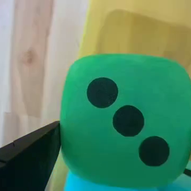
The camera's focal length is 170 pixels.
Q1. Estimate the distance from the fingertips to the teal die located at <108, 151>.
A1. about 2.2 cm

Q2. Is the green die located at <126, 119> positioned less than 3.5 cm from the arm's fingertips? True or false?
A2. true

